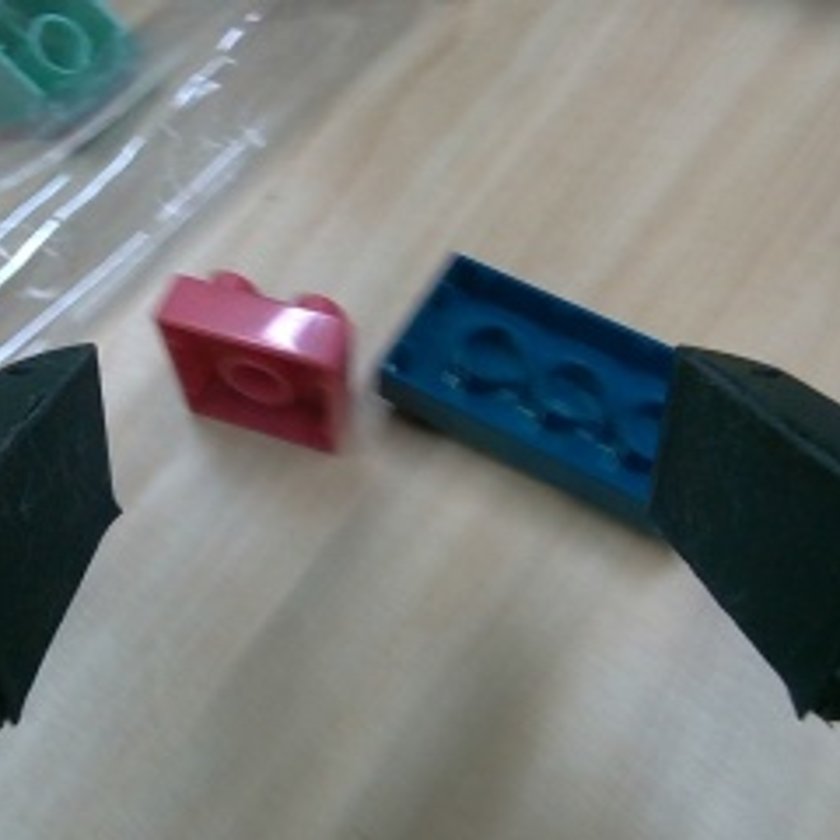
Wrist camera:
Counting pixel columns from the left edge, does the red plastic two-stud building brick located at (260, 351) come after the middle column? No.
Between the red plastic two-stud building brick located at (260, 351) and the blue brick located at (512, 369), which would min() with key set to pixel x return, the red plastic two-stud building brick located at (260, 351) or the blue brick located at (512, 369)? The red plastic two-stud building brick.
